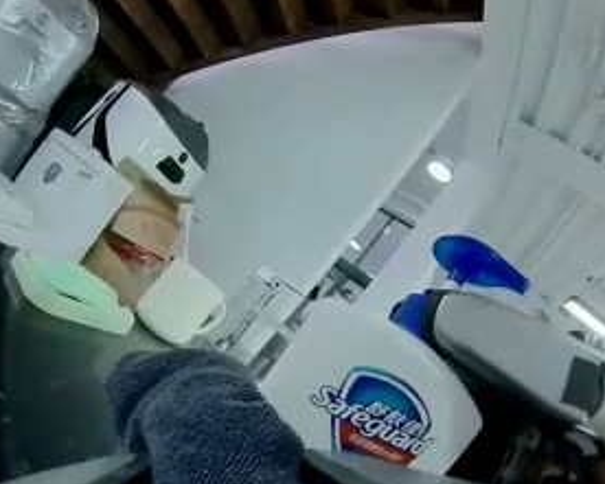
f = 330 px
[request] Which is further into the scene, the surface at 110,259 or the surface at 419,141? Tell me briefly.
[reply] The surface at 419,141 is further.
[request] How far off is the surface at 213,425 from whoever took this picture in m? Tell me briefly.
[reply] Depth: 0.08 m.
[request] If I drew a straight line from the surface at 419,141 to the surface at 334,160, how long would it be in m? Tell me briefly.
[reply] Close to 0.39 m.
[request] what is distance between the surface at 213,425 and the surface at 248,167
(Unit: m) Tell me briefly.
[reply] Somewhere around 1.62 m.
